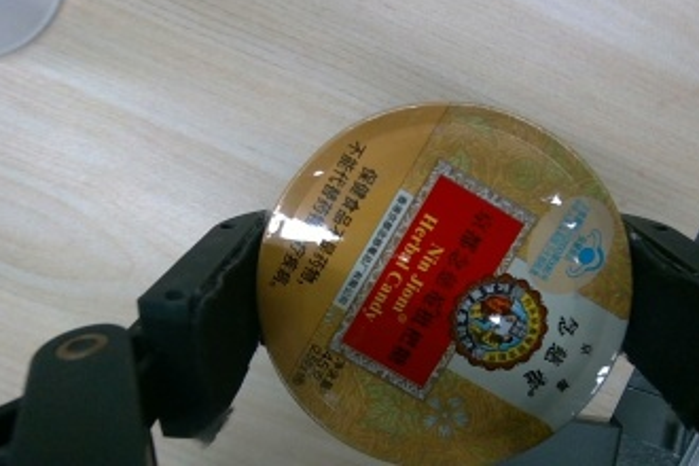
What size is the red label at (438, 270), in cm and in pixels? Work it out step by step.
Real size ≈ 3.0 cm
Opposite edges: (382, 362), (482, 200)
Apparent size = √((482 − 382)² + (362 − 200)²) = 190 px
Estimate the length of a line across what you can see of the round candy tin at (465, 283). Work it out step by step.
Real size ≈ 6.0 cm
Opposite edges: (259, 283), (630, 283)
Apparent size = 630 − 259 = 371 px
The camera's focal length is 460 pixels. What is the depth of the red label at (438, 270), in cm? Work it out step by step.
Distance = focal length × real size / apparent size = 460 × 3.0 / 190 = 7.3 cm
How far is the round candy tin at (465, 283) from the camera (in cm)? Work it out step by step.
Distance = focal length × real size / apparent size = 460 × 6.0 / 371 = 7.4 cm
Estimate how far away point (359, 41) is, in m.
0.145
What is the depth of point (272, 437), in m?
0.154
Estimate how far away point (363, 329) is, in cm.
7.3
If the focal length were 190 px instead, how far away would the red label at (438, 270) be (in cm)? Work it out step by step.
Distance = focal length × real size / apparent size = 190 × 3.0 / 190 = 3.0 cm
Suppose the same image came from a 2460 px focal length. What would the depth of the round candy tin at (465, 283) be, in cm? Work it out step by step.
Distance = focal length × real size / apparent size = 2460 × 6.0 / 371 = 39.8 cm
